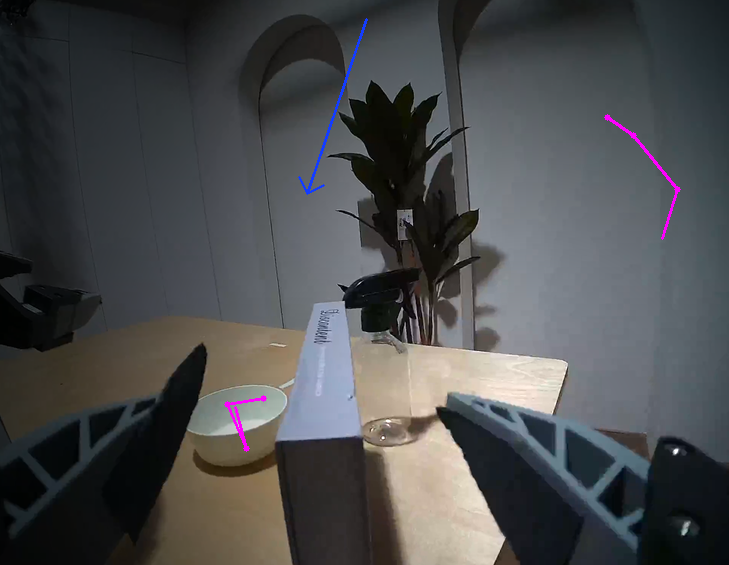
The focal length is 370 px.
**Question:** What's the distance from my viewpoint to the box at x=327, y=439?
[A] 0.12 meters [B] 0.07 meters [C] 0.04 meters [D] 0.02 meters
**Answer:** A

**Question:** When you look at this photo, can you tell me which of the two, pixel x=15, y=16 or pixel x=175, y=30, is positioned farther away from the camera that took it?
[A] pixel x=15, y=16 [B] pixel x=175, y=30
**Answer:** B

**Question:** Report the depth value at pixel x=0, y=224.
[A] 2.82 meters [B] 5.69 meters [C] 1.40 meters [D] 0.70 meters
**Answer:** C

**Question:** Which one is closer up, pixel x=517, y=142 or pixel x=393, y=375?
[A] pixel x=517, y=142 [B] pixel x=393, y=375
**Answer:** B

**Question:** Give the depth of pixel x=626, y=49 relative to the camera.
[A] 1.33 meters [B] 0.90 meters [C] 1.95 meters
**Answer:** A

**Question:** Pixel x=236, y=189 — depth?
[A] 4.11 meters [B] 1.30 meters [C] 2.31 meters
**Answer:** C

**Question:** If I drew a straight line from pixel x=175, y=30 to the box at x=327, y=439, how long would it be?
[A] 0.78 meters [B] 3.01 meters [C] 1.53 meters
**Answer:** B

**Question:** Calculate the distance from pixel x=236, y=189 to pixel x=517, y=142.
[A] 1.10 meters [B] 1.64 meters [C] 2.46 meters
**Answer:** B

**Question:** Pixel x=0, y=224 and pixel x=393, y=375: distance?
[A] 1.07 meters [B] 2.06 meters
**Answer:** B

